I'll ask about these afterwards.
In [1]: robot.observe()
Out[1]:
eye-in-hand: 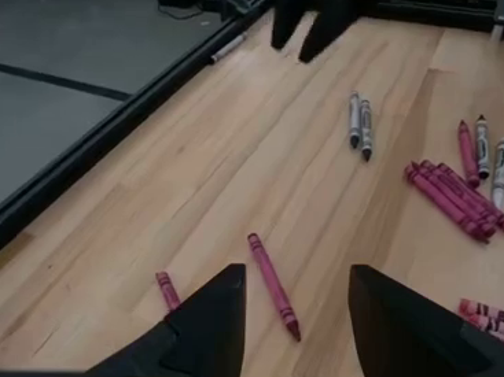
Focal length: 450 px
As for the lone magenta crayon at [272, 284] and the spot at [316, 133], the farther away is the spot at [316, 133].
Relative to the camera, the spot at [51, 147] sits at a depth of 191.1 cm.
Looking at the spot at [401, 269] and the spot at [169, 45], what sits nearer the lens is the spot at [401, 269].
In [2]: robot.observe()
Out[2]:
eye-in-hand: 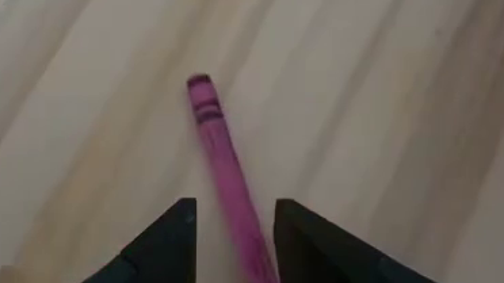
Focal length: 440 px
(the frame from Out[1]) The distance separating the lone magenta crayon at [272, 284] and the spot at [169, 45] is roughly 248.9 cm.
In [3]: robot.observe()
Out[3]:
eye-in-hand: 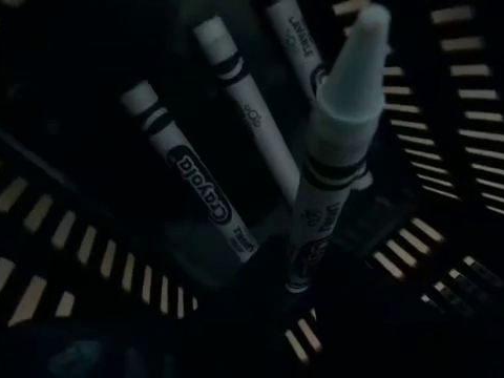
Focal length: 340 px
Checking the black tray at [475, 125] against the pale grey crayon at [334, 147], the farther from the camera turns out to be the black tray.
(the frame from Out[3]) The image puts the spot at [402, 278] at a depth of 12.2 cm.
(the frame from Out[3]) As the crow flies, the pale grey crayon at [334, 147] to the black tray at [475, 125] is 4.8 cm.
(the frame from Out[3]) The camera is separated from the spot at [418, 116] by 9.4 cm.
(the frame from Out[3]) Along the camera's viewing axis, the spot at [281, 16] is 8.8 cm out.
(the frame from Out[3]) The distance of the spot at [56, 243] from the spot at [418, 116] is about 10.0 cm.
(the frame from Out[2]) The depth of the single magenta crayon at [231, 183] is 13.0 cm.
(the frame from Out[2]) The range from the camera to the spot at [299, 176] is 13.8 cm.
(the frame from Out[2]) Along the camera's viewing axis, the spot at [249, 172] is 13.6 cm out.
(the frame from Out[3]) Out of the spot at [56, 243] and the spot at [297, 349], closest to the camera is the spot at [56, 243].
